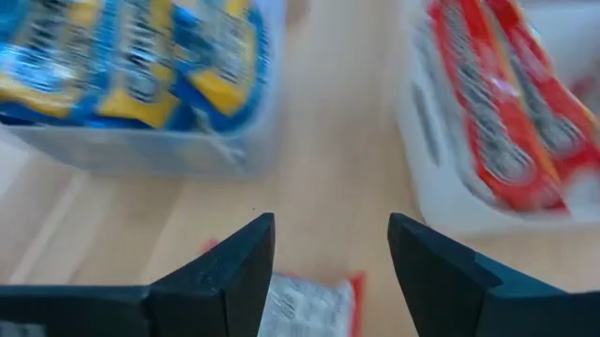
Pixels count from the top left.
<question>For the fingertips to meet the packet at (x=309, y=301), what sideways, vertical and forward/back shift is required? Use a full sentence.</question>
<answer>Getting the fingertips onto the packet at (x=309, y=301) requires moving 0.006 m left, 0.080 m down and 0.047 m forward.</answer>
